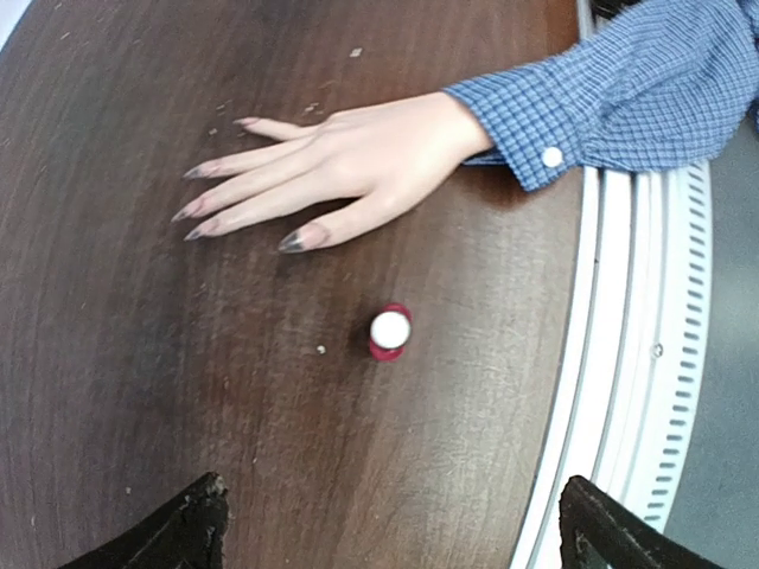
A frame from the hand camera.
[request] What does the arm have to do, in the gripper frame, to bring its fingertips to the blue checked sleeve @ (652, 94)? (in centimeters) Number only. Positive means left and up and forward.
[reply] [-20.4, 13.3, 22.5]
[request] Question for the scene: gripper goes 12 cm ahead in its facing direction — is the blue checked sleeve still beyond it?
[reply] yes
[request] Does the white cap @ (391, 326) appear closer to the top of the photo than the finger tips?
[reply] yes
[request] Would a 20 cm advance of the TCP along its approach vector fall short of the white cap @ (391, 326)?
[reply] no
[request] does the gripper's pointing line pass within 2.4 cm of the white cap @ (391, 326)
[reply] yes
